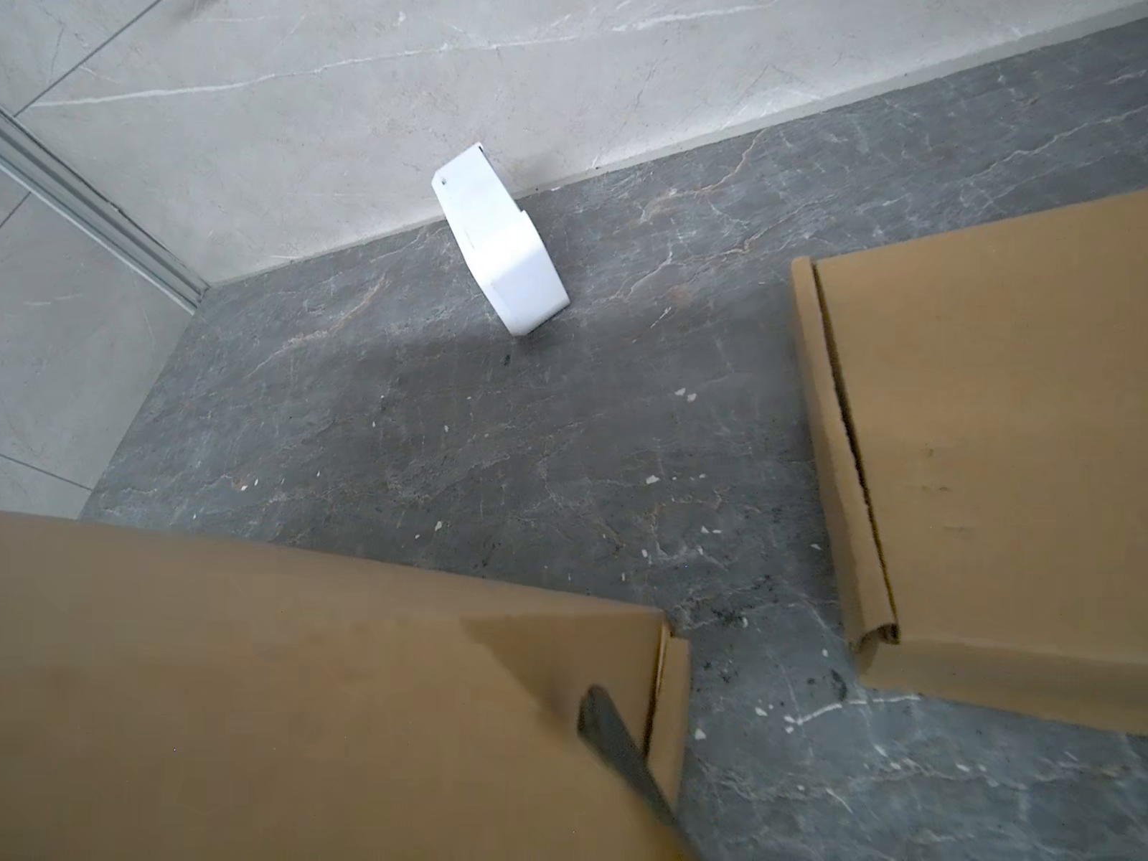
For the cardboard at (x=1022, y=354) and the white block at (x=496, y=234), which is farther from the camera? white block
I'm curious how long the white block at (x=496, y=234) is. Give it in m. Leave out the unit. 0.14
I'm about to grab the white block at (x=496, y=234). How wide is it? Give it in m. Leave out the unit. 0.05
